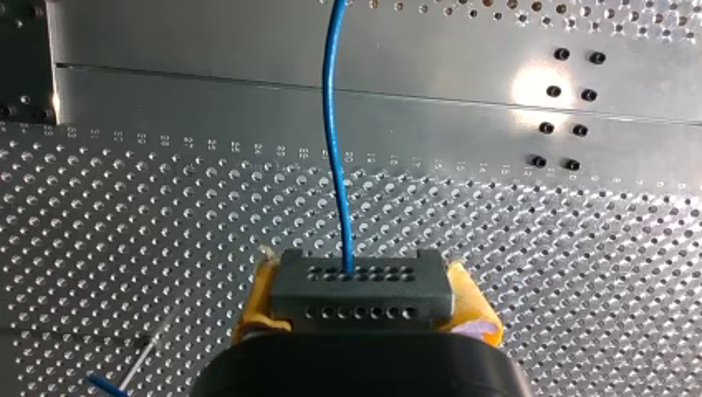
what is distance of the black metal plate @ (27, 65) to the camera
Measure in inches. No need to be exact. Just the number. 16
